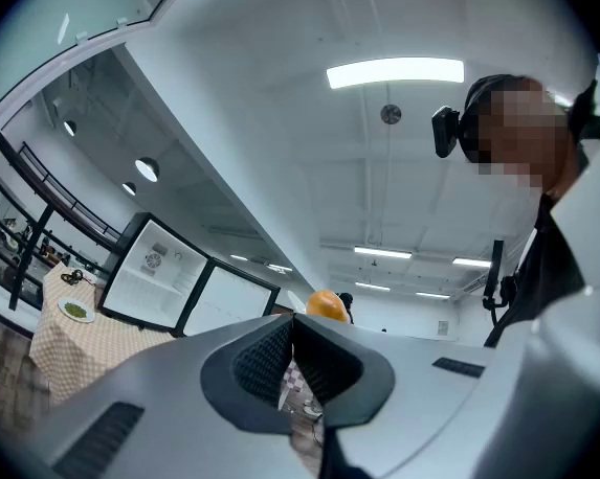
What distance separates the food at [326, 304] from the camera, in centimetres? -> 24.4
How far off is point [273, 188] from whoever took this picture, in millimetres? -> 2551
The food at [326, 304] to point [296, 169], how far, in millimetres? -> 3174
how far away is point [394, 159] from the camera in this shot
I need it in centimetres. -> 221.6
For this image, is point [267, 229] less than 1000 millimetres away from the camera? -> No
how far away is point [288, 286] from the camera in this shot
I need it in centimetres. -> 586.3
